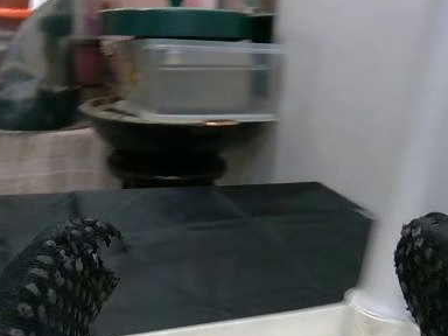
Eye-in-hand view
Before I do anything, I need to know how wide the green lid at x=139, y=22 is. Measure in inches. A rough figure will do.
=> 2
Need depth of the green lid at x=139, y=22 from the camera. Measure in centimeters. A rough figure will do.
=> 88
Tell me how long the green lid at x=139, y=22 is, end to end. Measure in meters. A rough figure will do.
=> 0.30
